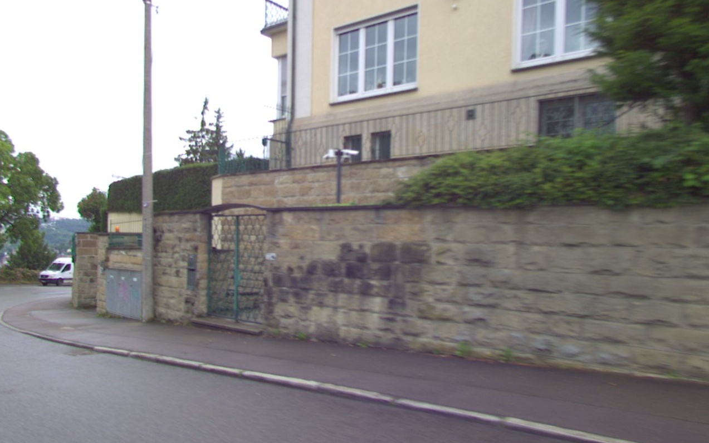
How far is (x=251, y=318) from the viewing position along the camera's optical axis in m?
11.8

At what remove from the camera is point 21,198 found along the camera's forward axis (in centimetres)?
4414

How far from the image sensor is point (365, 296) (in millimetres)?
9211

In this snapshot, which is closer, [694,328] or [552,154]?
[694,328]

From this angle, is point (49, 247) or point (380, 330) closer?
point (380, 330)

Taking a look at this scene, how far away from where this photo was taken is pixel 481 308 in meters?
8.00

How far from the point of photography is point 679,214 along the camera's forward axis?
6.76 metres

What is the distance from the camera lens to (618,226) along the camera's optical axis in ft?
23.3

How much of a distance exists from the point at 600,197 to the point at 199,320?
26.7ft

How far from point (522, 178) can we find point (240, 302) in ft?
20.8

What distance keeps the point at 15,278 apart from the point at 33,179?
10019mm

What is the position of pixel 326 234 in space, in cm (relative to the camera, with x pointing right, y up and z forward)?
(-50, -23, 977)

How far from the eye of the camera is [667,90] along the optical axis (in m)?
7.08

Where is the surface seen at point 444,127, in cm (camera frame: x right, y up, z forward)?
(215, 219, 1379)

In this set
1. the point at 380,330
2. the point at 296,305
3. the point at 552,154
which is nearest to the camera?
the point at 552,154

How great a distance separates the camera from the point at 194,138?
43182 millimetres

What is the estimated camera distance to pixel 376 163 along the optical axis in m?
13.2

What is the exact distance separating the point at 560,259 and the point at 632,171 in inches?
54.2

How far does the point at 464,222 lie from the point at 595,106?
481 centimetres

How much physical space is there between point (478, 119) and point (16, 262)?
6080cm

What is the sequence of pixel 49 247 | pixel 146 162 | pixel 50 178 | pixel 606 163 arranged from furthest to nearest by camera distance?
pixel 49 247, pixel 50 178, pixel 146 162, pixel 606 163

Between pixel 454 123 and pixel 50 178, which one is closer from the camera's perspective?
pixel 454 123

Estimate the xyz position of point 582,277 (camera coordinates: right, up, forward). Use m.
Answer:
(2.87, -0.69, 7.28)
